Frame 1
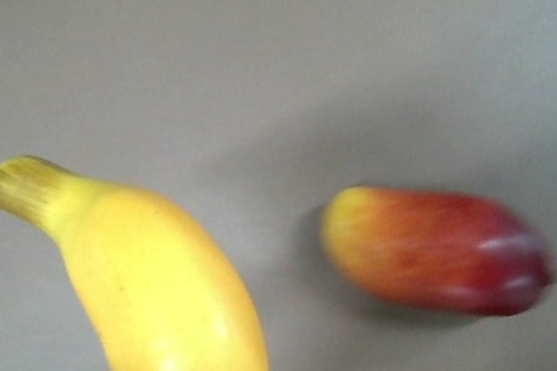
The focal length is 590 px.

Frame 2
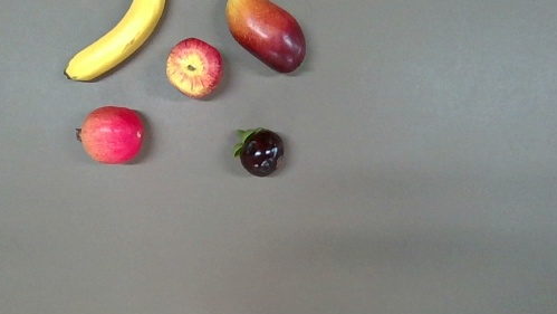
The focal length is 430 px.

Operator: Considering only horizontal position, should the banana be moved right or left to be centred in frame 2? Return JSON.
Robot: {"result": "right"}
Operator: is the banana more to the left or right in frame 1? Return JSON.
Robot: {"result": "left"}
